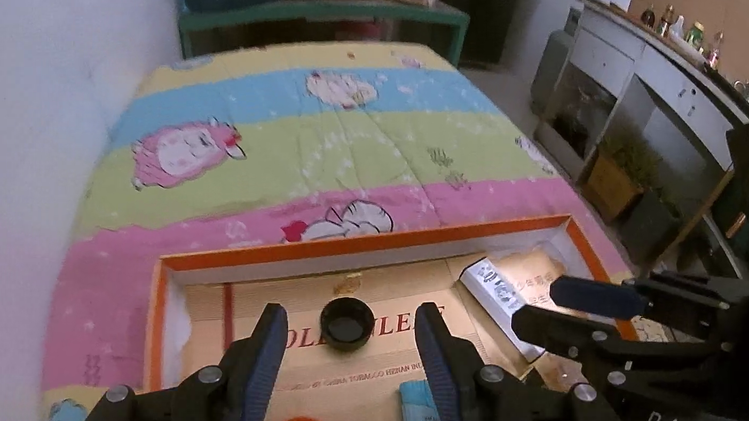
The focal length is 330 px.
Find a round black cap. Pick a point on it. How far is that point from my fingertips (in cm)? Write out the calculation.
Where the fingertips would meet: pixel (352, 310), depth ≈ 13.1 cm
Round black cap: pixel (346, 326), depth ≈ 18.2 cm
Ahead = object depth - fingertip depth = 18.2 - 13.1 = 5.1 cm
Right of the fingertips ≈ -0.3 cm
Down from the fingertips ≈ 2.3 cm
Distance = √(ahead² + right² + down²) = √(5.1² + (-0.3)² + 2.3²) = 5.6 cm
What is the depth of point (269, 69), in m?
0.414
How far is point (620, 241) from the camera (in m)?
0.970
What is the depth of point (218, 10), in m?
0.653
